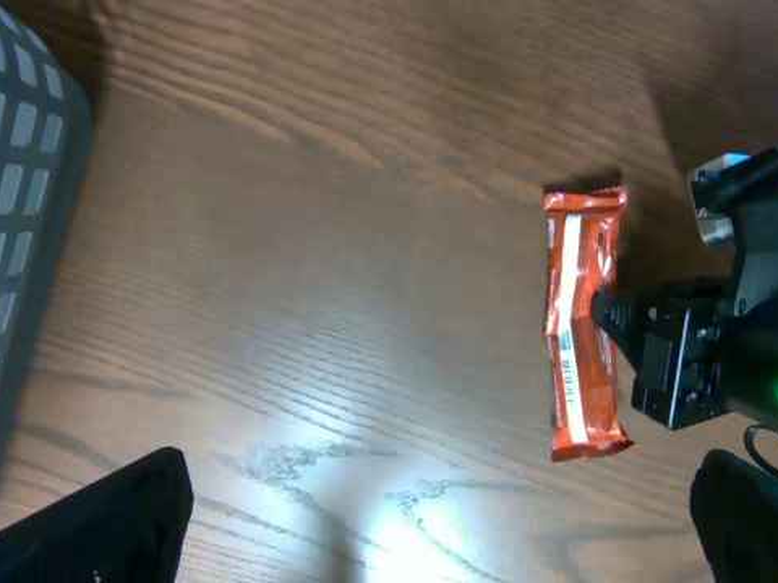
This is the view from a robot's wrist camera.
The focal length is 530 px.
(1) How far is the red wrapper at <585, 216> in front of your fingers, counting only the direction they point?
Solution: 10.3 inches
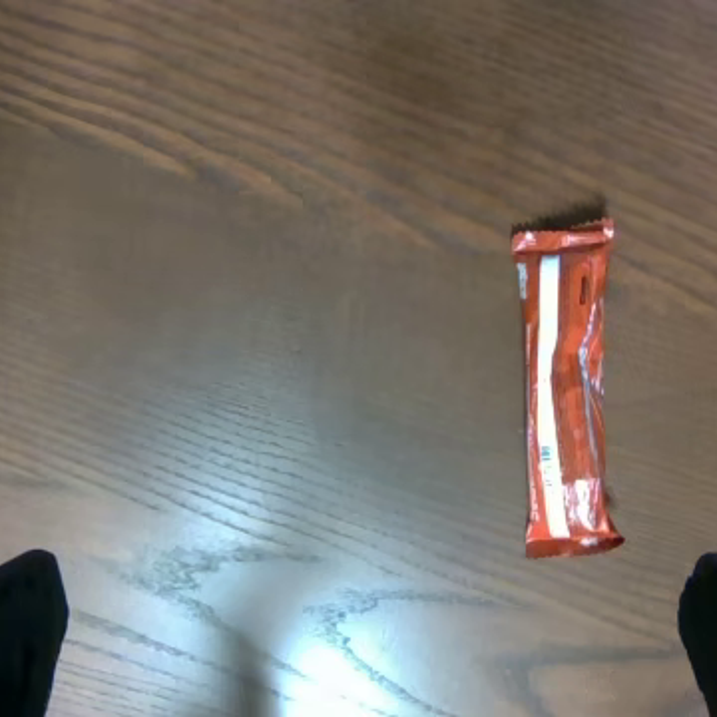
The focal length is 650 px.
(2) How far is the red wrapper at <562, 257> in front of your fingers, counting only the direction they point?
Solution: 10.3 inches
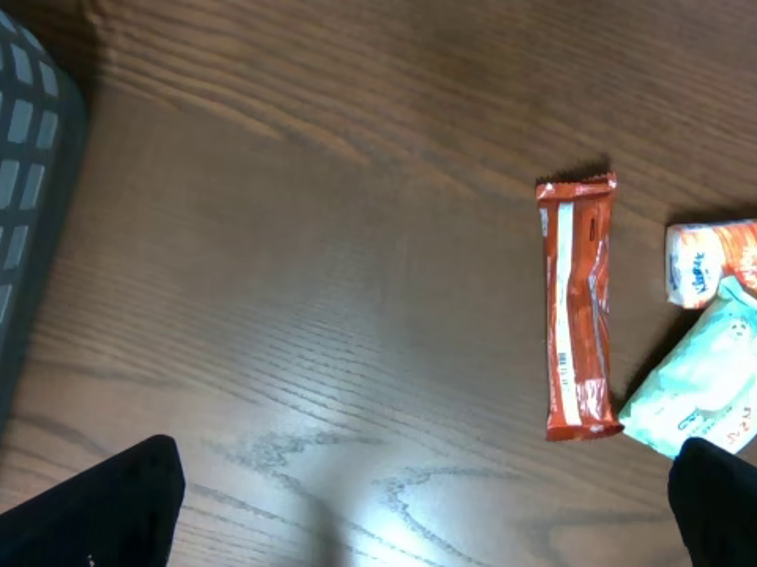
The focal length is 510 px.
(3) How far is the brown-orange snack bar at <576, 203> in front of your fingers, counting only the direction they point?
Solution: 10.3 inches
